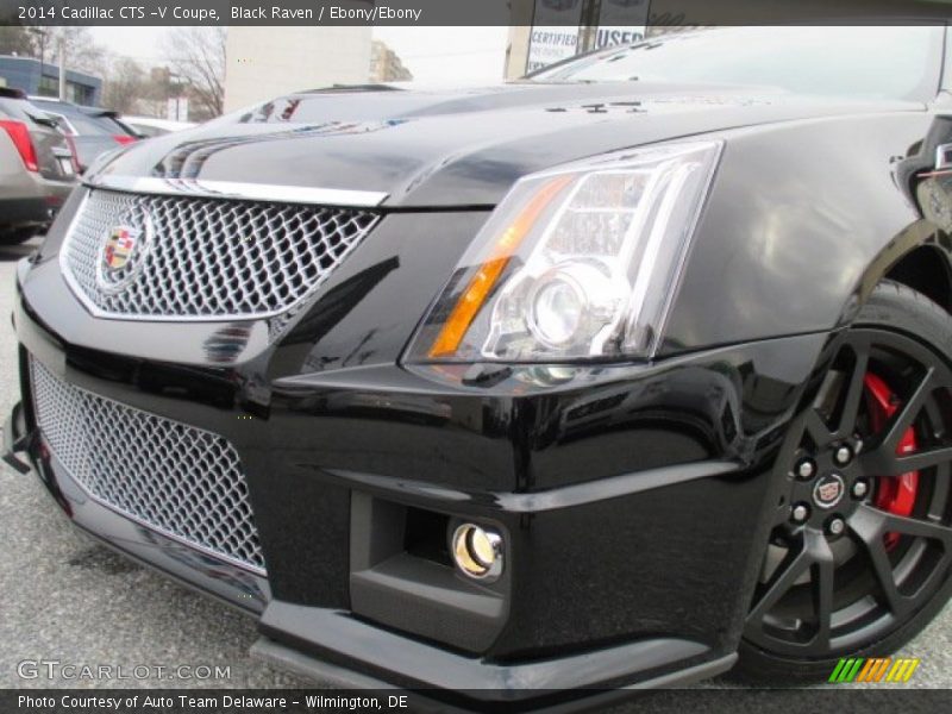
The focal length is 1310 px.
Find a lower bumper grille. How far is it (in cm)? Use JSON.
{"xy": [151, 469], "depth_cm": 235.1}
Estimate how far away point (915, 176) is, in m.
2.343
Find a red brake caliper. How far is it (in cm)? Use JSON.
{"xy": [900, 484], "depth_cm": 251.3}
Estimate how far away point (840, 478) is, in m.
2.347
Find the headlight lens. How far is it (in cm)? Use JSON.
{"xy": [574, 261], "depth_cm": 202.8}
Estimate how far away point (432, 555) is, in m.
2.102
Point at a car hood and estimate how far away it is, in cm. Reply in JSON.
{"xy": [451, 136], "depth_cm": 228.7}
